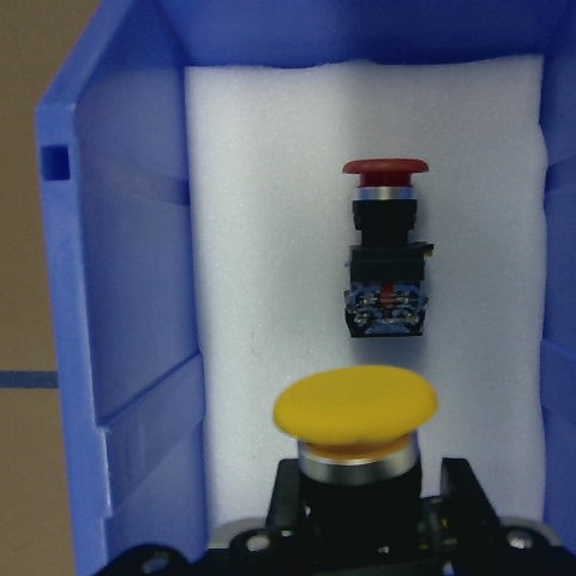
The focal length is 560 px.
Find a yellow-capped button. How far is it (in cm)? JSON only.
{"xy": [354, 407], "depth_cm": 14.3}
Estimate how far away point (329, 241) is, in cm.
26.5
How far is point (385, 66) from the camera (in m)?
0.26
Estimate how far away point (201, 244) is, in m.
0.27
